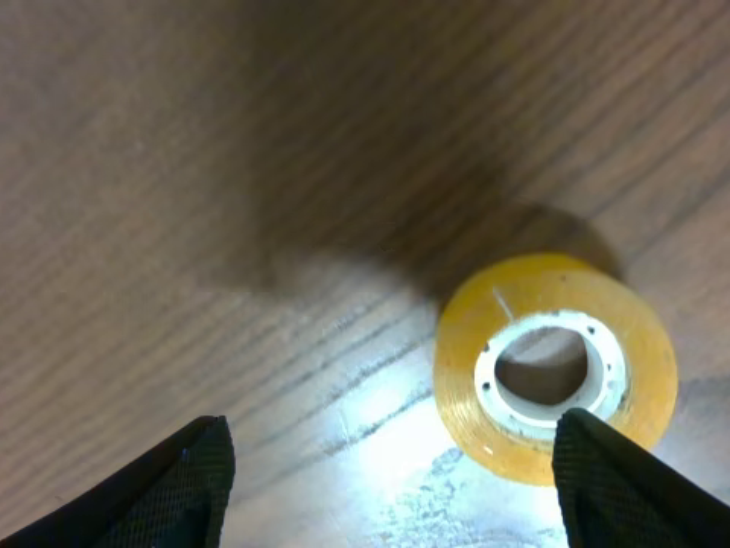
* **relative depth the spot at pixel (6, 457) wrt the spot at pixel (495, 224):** 3.6 cm
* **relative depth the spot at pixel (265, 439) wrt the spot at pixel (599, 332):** 3.7 cm
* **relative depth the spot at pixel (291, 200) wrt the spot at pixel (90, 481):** -2.8 cm
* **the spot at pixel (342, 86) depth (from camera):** 12.3 cm
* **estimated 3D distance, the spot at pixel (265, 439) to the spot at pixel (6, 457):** 8.5 cm
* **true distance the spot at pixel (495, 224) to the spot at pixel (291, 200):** 5.3 cm
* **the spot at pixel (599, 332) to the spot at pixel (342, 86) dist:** 8.6 cm
